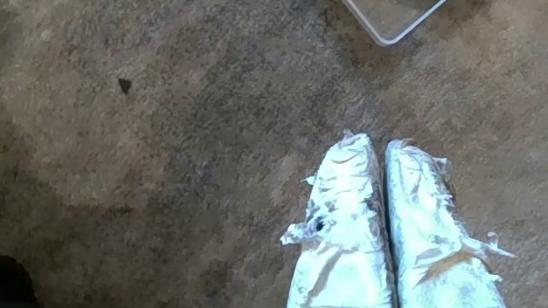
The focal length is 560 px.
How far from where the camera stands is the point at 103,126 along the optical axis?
57.9 cm

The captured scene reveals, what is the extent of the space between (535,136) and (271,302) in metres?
0.31

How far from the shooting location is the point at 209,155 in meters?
0.57

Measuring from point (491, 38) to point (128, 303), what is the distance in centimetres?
44.6

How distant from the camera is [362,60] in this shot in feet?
1.81

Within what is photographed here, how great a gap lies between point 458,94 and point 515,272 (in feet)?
0.61

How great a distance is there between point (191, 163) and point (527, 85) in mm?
340

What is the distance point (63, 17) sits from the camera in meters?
0.59

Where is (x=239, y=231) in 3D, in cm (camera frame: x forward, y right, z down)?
(56.0, -3.3, 7.8)

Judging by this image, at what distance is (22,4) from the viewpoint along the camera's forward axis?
0.59 metres

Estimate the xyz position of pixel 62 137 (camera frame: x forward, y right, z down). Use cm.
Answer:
(58.3, -20.9, -1.5)

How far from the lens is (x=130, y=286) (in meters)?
0.57

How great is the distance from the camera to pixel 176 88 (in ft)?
1.88

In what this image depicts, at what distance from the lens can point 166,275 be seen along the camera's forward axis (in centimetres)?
56.8

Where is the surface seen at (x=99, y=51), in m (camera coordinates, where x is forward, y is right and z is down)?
(0.581, -0.171, -0.100)

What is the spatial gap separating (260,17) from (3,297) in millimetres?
352

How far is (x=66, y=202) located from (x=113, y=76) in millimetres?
135

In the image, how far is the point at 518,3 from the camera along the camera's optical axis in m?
0.54
